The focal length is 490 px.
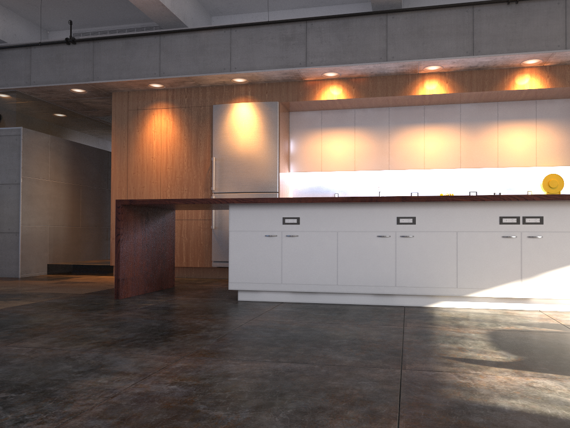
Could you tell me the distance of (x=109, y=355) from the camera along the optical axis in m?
2.57

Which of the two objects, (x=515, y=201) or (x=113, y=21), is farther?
(x=113, y=21)

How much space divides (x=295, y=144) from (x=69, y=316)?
4.30 m

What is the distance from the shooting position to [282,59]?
20.5 feet

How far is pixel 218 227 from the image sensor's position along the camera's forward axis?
686 cm

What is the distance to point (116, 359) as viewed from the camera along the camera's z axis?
2484 millimetres

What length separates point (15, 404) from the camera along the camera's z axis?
1833 millimetres

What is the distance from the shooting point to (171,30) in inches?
254

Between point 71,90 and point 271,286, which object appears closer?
point 271,286

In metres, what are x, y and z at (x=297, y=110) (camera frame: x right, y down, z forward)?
(-0.12, -1.67, 7.18)

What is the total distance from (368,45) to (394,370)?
186 inches

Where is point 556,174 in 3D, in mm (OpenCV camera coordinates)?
(3213, -642, 6327)

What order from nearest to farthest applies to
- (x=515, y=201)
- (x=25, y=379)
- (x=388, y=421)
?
(x=388, y=421)
(x=25, y=379)
(x=515, y=201)

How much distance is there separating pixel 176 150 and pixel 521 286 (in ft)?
16.3

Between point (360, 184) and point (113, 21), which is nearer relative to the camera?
point (360, 184)

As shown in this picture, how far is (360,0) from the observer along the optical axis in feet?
23.1

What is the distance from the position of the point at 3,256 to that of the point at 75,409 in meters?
6.34

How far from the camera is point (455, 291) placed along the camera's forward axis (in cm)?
423

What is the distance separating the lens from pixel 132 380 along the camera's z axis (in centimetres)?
214

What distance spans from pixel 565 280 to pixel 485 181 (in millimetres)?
3113

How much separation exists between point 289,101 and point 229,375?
5.11 meters

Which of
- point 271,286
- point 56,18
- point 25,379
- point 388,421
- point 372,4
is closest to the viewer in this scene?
point 388,421

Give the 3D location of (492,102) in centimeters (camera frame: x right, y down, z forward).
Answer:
(254, -166, 672)
